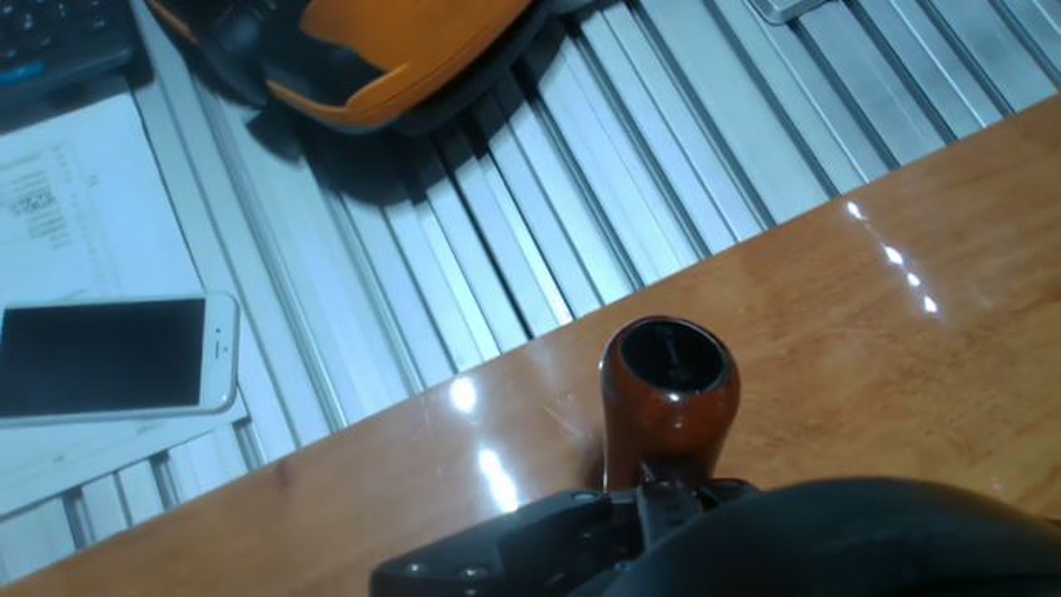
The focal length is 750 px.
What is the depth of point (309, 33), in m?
0.349
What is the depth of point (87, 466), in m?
0.388
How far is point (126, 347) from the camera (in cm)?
40.5
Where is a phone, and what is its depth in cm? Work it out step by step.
Pixel: (105, 359)
Opposite edges: (115, 301), (122, 417)
Apparent span = sqrt((122 - 115)^2 + (417 - 301)^2) = 116 px
Physical span ≈ 6.5 cm
Depth = focal length * physical span / apparent span = 750 * 6.5 / 116 = 42.0 cm
